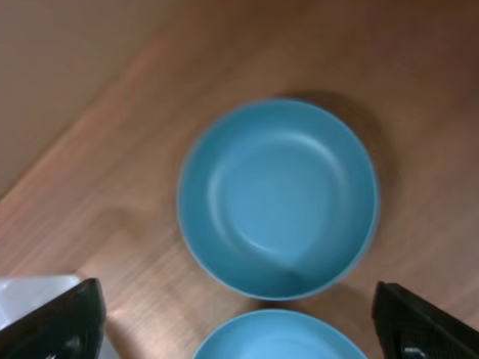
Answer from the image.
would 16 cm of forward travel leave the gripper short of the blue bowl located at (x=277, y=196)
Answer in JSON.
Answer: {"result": true}
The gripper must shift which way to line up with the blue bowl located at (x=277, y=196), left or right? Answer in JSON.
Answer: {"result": "right"}
